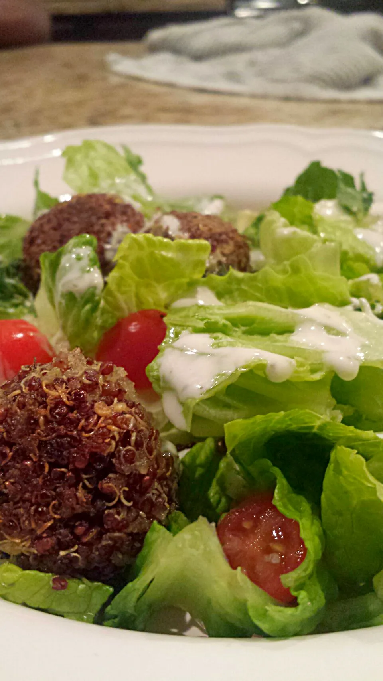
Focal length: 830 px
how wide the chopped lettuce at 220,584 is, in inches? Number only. 1.8
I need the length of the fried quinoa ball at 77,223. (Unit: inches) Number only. 1.7
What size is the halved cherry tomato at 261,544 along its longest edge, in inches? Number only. 1.0
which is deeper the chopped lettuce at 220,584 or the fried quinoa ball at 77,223 fried quinoa ball
